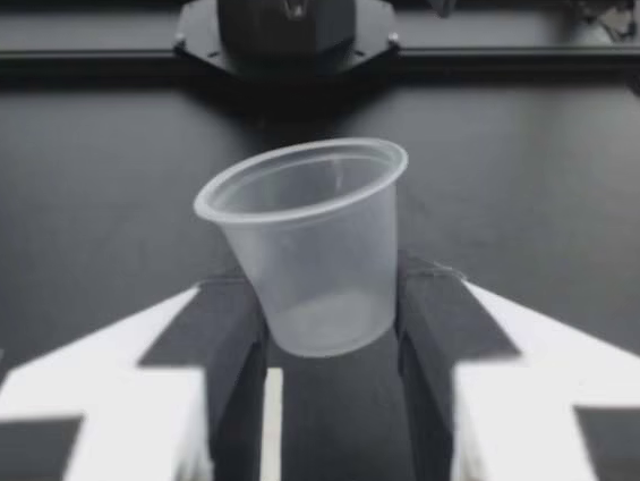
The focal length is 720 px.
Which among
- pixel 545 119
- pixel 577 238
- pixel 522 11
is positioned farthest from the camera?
pixel 522 11

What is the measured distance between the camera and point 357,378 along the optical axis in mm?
384

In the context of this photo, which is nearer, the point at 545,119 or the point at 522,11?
the point at 545,119

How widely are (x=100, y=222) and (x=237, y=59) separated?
0.20m

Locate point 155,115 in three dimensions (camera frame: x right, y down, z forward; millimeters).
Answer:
(-131, -100, 581)

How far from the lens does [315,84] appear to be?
59.9 centimetres

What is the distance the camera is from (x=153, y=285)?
1.430 feet

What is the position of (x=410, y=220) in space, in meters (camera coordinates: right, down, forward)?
(0.060, -0.013, 0.477)

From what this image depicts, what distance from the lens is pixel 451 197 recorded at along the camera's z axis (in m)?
0.49

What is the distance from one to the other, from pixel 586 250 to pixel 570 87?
21.0 cm

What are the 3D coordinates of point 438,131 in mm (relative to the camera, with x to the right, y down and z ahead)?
(92, -85, 558)

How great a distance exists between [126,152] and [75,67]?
13.5 centimetres

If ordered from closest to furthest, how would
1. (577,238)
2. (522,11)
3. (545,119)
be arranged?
(577,238) < (545,119) < (522,11)

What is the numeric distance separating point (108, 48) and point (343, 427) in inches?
17.71

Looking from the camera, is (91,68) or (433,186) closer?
(433,186)

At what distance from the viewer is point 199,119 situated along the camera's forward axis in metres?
0.57

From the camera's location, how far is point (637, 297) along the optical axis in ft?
1.38

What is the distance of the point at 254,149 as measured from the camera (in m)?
0.54

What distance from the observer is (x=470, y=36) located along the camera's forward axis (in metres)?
0.68

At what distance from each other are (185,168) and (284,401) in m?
0.22

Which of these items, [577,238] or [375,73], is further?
[375,73]

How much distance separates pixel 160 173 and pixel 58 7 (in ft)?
1.04

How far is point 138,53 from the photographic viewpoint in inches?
24.67
